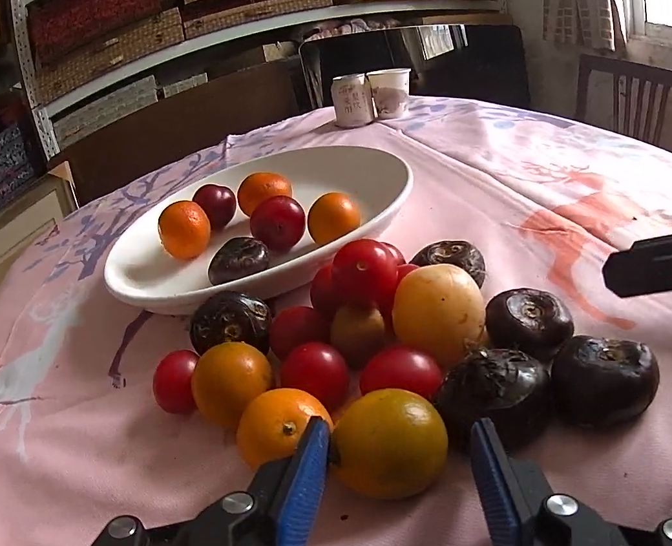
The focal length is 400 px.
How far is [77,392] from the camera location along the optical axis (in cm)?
21.6

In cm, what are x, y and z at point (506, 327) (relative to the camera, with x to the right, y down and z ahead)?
(7.1, 2.2, 15.5)

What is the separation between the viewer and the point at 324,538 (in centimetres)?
10.7

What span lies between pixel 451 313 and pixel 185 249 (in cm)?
22.1

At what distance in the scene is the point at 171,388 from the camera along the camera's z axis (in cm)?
16.8

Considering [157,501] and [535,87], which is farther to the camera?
[535,87]

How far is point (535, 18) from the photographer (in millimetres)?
1318

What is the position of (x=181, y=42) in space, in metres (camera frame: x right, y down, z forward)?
(-0.551, -0.797, 1.124)

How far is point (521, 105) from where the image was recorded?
1502 mm

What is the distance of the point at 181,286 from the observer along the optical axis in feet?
0.916

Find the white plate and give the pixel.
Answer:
(394, 192)

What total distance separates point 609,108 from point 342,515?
1.082 m

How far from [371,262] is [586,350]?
0.306 feet

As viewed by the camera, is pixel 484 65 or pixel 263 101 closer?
pixel 263 101

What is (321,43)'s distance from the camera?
1.205m

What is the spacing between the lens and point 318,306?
0.644 feet

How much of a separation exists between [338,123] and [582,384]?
2.073ft
